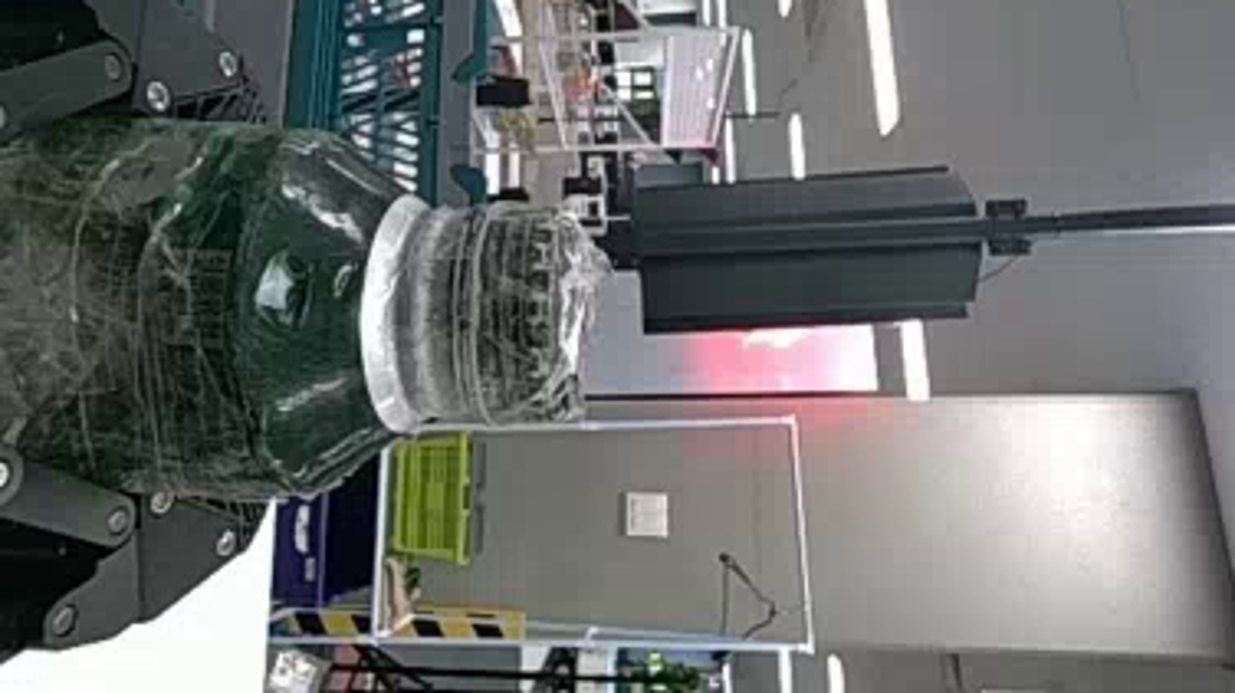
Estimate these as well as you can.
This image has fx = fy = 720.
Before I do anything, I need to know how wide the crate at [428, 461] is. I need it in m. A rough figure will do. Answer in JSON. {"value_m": 0.2}
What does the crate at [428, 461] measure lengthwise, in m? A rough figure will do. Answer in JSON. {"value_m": 0.3}
